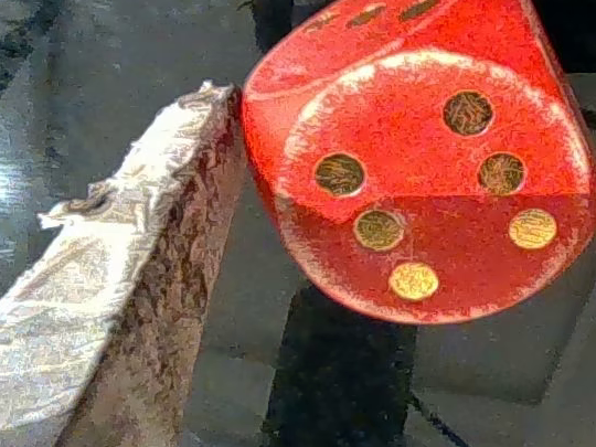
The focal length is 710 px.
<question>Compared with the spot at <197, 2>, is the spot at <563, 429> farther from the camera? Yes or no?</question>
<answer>yes</answer>
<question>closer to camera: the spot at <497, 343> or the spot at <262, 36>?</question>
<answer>The closer one is the spot at <262, 36>.</answer>
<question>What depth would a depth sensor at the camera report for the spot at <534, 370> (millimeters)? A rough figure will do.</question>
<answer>198 millimetres or so.</answer>
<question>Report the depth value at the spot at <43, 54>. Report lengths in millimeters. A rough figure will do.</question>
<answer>170 millimetres, roughly.</answer>
